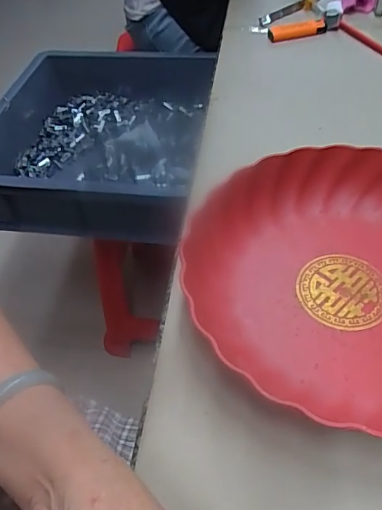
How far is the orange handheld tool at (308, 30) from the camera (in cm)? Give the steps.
Opposite edges: (268, 35), (340, 22)
Real size parallel to the image plane ≈ 10.5 cm
Size in pixels = √((340 - 268)² + (35 - 22)²) = 73 px
Focal length ≈ 450 px
Distance = focal length · real size / size in pixels = 450 · 10.5 / 73 = 64.7 cm
